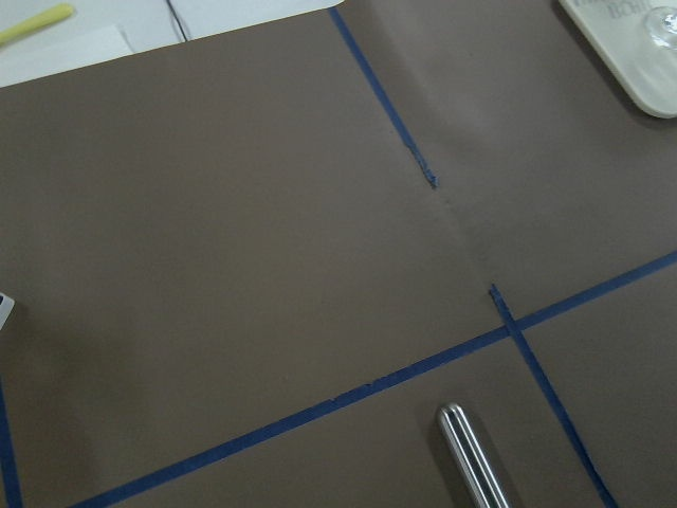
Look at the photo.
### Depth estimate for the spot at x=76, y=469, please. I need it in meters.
0.355 m.

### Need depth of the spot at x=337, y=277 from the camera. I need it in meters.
0.428 m.

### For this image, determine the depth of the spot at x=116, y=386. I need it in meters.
0.379 m.

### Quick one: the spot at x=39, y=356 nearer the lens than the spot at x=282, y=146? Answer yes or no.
Yes.

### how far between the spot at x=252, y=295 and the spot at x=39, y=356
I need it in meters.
0.170 m.

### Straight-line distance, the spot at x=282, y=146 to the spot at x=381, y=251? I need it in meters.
0.141 m.

